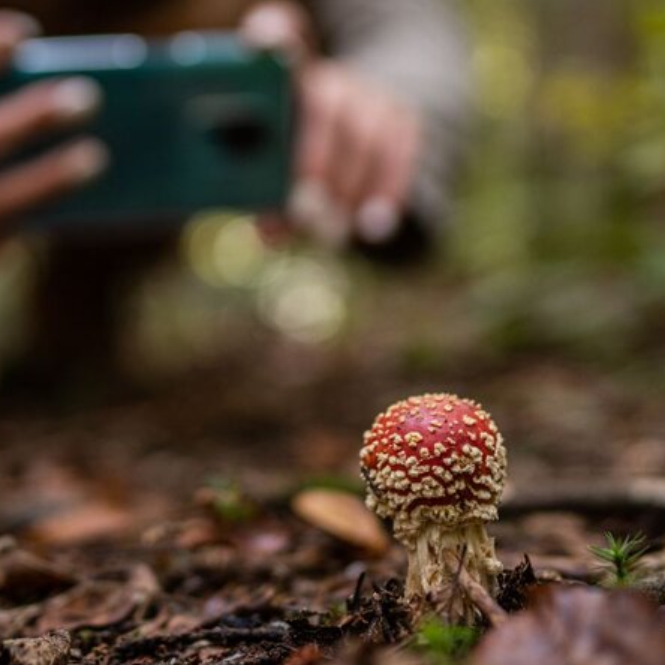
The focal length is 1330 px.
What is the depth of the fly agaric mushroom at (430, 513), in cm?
26.3
